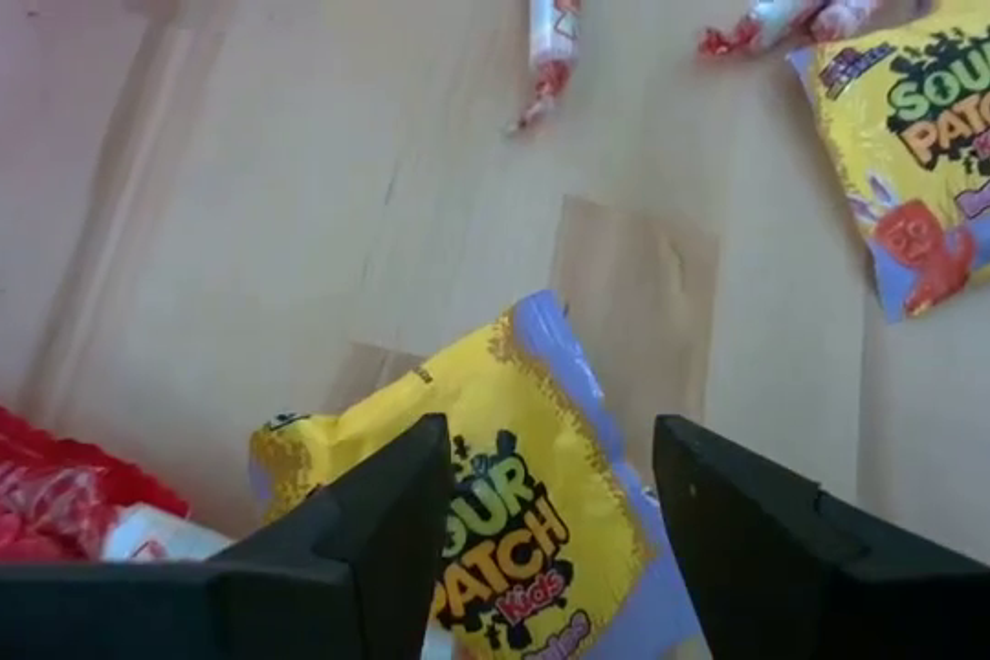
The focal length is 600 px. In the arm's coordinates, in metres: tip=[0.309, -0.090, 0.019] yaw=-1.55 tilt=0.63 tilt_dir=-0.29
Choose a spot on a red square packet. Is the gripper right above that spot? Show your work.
Red square packet: at (0, 495)
Where the gripper would land: (539, 443)
Offset right in the picture ≈ -0.093 m
Offset up in the picture ≈ -0.010 m
Picture right, in the arm's axes = (cos(yaw), sin(yaw)) = (cos(-1.55), sin(-1.55)) = (0.021, -1.000)
Picture up, in the arm's axes = (-sin(yaw), cos(yaw)) = (1.000, 0.021)
Move = offset right · picture right + offset up · picture up = -0.093 · (0.021, -1.000) + (-0.010) · (1.000, 0.021) = (-0.012, 0.093) m
Target = tip + move = (0.309, -0.090) + (-0.012, 0.093) = (0.297, 0.003) m
Length of the move = √((-0.012)² + 0.093²) = 0.094 m
Lined up (within 0.02 m)? 0.094 ≥ 0.02, so no
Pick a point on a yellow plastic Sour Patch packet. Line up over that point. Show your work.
Yellow plastic Sour Patch packet: at (514, 505)
Where the gripper would land: (539, 443)
Offset right in the picture ≈ -0.005 m
Offset up in the picture ≈ -0.012 m
Picture right, in the arm's axes = (cos(yaw), sin(yaw)) = (cos(-1.55), sin(-1.55)) = (0.021, -1.000)
Picture up, in the arm's axes = (-sin(yaw), cos(yaw)) = (1.000, 0.021)
Move = offset right · picture right + offset up · picture up = -0.005 · (0.021, -1.000) + (-0.012) · (1.000, 0.021) = (-0.012, 0.005) m
Target = tip + move = (0.309, -0.090) + (-0.012, 0.005) = (0.297, -0.085) m
Length of the move = √((-0.012)² + 0.005²) = 0.013 m
Lined up already (within 0.02 m)? 0.013 < 0.02, so yes
